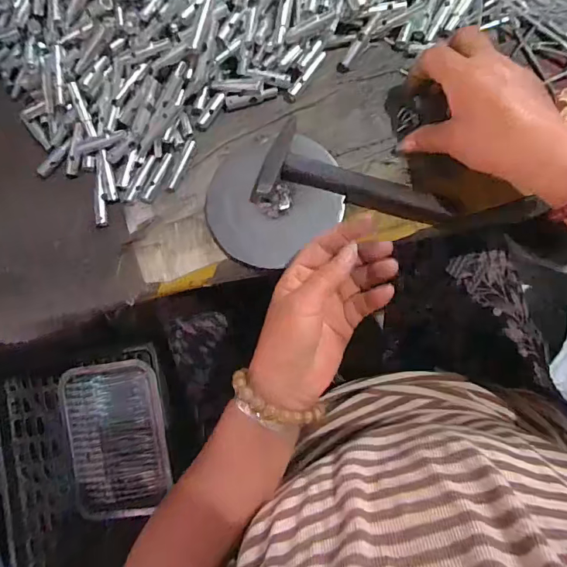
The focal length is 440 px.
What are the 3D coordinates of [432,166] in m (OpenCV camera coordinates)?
(0.135, -0.105, 0.395)

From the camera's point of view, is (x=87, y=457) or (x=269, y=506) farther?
(x=87, y=457)

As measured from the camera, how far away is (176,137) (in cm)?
42.6

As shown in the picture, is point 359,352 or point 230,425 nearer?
point 230,425

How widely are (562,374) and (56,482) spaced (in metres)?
0.902

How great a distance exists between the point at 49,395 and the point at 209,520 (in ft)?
2.008

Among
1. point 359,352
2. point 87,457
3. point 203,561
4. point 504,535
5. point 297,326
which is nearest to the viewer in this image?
point 504,535

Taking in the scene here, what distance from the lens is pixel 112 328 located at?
82.4 cm

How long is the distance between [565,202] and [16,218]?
1.640 feet

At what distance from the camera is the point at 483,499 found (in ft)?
0.912

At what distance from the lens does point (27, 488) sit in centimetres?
81.8

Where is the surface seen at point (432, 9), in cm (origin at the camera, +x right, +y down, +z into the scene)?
(13.7, -25.1, 40.2)

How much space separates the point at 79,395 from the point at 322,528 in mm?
615

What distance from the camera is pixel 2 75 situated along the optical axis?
45.7cm

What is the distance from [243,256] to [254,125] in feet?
0.421

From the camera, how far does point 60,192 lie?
0.451 m

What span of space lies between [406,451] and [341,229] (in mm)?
180

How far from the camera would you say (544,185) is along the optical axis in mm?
304

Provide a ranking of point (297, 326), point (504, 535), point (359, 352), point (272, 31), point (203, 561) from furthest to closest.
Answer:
point (359, 352) > point (272, 31) > point (203, 561) > point (297, 326) > point (504, 535)

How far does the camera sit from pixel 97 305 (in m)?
0.438

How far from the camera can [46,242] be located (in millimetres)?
448

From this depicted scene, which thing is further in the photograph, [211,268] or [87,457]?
[87,457]

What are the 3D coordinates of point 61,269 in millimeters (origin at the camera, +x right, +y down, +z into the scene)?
(-228, -15, 449)
